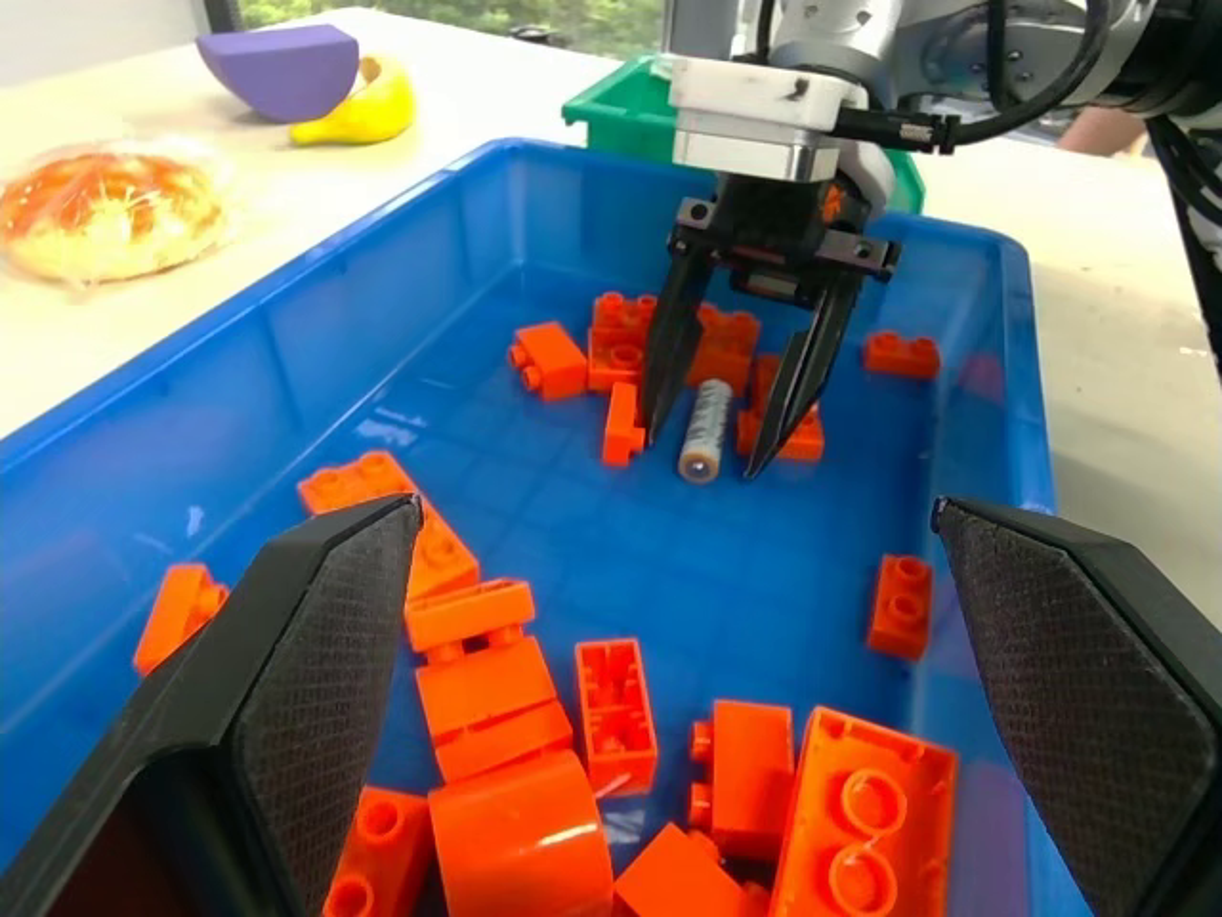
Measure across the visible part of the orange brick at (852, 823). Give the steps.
True span ≈ 3.1 cm
Edges: (792, 811), (949, 843)
Span in the image = √((949 − 792)² + (843 − 811)²) = 160 px
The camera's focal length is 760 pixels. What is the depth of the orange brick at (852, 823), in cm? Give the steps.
Distance = focal length × true span ÷ span in the image = 760 × 3.1 ÷ 160 = 14.7 cm
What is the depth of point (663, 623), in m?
0.217
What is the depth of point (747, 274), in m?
0.273
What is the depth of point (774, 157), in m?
0.203
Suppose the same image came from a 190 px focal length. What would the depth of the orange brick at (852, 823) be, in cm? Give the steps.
Distance = focal length × true span ÷ span in the image = 190 × 3.1 ÷ 160 = 3.7 cm
